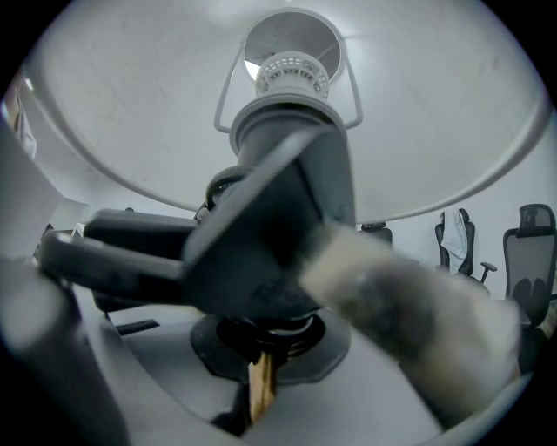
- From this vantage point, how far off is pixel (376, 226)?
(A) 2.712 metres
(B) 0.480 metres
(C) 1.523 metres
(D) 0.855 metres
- C
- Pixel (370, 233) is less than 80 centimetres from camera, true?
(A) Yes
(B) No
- B
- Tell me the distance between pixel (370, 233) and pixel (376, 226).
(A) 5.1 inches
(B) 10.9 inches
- A
